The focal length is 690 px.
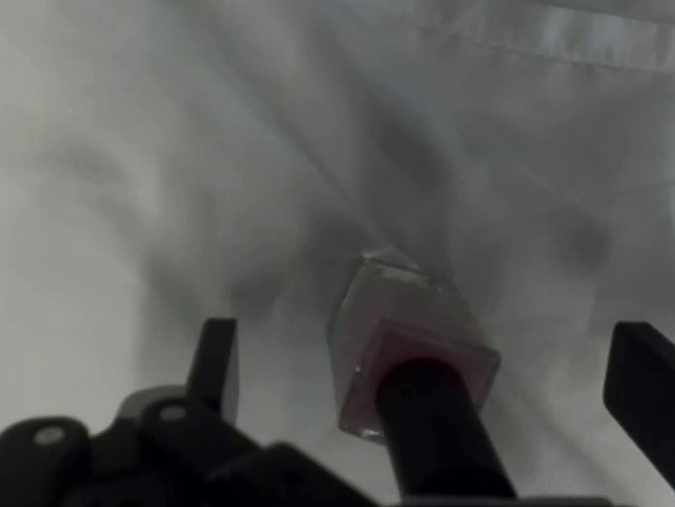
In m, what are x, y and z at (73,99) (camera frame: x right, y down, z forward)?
(-0.063, -0.037, 0.162)

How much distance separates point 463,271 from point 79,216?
9.8 centimetres

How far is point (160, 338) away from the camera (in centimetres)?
17.9

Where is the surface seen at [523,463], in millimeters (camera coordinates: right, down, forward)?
(51, 58, 196)

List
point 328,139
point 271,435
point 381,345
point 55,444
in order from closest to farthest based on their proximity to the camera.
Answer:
point 55,444 → point 381,345 → point 328,139 → point 271,435

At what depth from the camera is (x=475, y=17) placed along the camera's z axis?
0.164 metres

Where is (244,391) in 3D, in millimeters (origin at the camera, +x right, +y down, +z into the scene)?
(-25, 37, 185)

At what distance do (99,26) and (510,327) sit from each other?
12.6 centimetres

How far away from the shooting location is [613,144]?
0.570 feet

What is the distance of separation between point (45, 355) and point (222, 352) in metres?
0.068

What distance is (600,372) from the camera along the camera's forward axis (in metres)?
0.190

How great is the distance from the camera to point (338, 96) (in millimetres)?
166

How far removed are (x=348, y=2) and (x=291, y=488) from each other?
114 mm

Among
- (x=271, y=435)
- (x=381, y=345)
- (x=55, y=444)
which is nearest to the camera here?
(x=55, y=444)

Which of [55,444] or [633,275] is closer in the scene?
[55,444]

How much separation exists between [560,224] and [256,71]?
85 millimetres

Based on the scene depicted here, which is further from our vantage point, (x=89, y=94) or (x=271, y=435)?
(x=271, y=435)

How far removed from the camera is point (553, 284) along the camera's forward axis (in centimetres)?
18.2

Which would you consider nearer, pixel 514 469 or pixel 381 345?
pixel 381 345

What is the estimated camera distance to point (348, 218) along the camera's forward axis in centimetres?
17.4

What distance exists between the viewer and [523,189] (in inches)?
6.90

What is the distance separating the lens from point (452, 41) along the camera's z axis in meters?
0.165

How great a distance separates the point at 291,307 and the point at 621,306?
0.086 metres
